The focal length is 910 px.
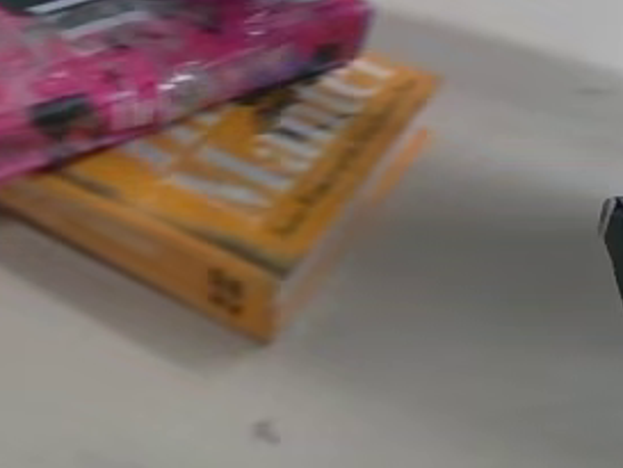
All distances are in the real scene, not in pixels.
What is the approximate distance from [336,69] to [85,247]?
0.136 meters

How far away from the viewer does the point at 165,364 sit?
26.3cm

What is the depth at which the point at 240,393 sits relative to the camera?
0.260 m

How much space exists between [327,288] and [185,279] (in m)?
0.052

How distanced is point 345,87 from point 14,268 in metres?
0.153

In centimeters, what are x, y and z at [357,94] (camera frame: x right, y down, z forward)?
(1.7, -5.5, 36.0)

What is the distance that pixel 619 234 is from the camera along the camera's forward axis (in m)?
0.101

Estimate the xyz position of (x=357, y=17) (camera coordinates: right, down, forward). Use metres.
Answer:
(0.018, -0.087, 0.360)

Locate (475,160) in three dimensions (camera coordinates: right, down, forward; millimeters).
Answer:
(69, -31, 393)

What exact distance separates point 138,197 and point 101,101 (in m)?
0.033

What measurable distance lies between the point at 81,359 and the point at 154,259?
0.136 feet

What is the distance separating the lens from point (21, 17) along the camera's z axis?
0.306 metres

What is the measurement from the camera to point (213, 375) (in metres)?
0.263

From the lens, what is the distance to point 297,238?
283 millimetres

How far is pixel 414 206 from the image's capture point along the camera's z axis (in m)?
0.358

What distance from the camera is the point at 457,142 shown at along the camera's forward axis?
40.2 centimetres

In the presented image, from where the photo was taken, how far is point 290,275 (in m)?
0.272

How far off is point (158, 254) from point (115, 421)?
58mm
